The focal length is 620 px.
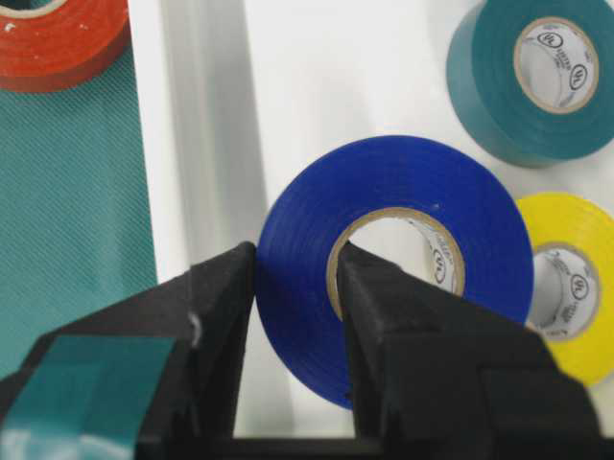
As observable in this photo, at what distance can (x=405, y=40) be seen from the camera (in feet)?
0.798

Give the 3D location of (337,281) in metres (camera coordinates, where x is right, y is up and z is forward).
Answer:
(0.008, -0.010, 0.141)

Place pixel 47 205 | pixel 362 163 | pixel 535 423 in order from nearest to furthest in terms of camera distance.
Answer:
pixel 535 423
pixel 362 163
pixel 47 205

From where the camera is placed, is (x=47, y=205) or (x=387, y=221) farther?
(x=387, y=221)

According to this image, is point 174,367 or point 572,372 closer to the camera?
point 174,367

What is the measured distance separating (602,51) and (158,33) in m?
0.169

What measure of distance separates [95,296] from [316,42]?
123 millimetres

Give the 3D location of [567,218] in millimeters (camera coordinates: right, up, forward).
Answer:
(98, 8, 232)

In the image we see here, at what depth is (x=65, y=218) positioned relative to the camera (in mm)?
213

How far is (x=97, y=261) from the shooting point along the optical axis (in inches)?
8.45

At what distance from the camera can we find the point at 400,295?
0.109 m

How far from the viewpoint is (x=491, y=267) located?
0.470ft

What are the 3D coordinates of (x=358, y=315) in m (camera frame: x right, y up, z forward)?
(0.010, -0.014, 0.115)

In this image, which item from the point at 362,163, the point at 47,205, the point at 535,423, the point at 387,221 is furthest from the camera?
the point at 387,221

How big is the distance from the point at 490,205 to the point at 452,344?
0.064 meters

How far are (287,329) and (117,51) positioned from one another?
12.9cm

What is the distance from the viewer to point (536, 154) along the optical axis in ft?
0.761

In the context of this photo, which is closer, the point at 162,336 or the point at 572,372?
the point at 162,336

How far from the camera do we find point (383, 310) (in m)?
0.102

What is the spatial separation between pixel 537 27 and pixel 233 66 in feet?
0.379

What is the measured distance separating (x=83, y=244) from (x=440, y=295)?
145 millimetres

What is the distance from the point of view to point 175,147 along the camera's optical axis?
0.182m

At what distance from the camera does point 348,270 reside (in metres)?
0.127
